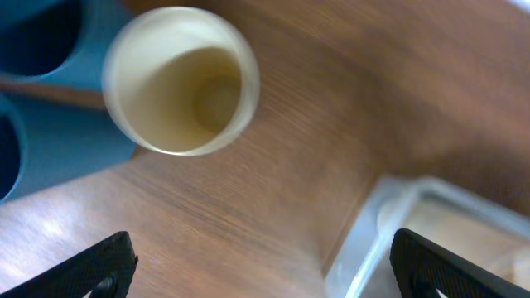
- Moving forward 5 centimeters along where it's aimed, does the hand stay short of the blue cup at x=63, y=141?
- yes
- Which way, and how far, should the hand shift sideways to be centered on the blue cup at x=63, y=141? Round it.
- It comes to 0.16 meters to the left.
